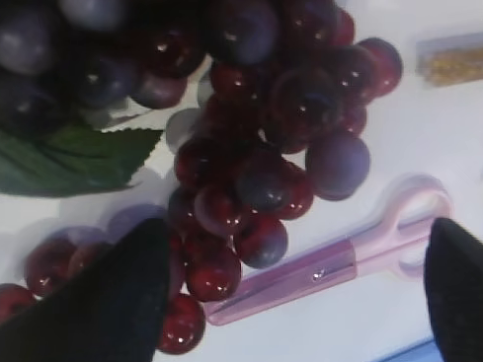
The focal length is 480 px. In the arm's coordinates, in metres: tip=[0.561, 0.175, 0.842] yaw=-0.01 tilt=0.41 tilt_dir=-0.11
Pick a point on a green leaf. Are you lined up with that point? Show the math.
Green leaf: pixel (95, 170)
Going straight down, the gripper lands at: (266, 203)
Offset right in the image ≈ -0.044 m
Offset up in the image ≈ 0.010 m
Image right, in the arm's axes = (cos(yaw), sin(yaw)) = (cos(-0.01), sin(-0.01)) = (1.000, -0.010)
Image up, in the arm's axes = (-sin(yaw), cos(yaw)) = (0.010, 1.000)
Move = offset right × image right + offset up × image up = -0.044 × (1.000, -0.010) + 0.010 × (0.010, 1.000) = (-0.044, 0.010) m
Goal = tip + move = (0.561, 0.175) + (-0.044, 0.010) = (0.517, 0.185) m
Distance to move = √((-0.044)² + 0.010²) = 0.045 m
Lined up (within 0.02 m)? 0.045 ≥ 0.02, so no
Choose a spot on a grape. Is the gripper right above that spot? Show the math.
Grape: pixel (242, 19)
Going straight down, the gripper lands at: (266, 203)
Offset right in the image ≈ -0.009 m
Offset up in the image ≈ 0.055 m
Image right, in the arm's axes = (cos(yaw), sin(yaw)) = (cos(-0.01), sin(-0.01)) = (1.000, -0.010)
Image up, in the arm's axes = (-sin(yaw), cos(yaw)) = (0.010, 1.000)
Move = offset right × image right + offset up × image up = -0.009 × (1.000, -0.010) + 0.055 × (0.010, 1.000) = (-0.008, 0.055) m
Goal = tip + move = (0.561, 0.175) + (-0.008, 0.055) = (0.553, 0.230) m
Distance to move = √((-0.008)² + 0.055²) = 0.056 m
Lined up (within 0.02 m)? 0.056 ≥ 0.02, so no
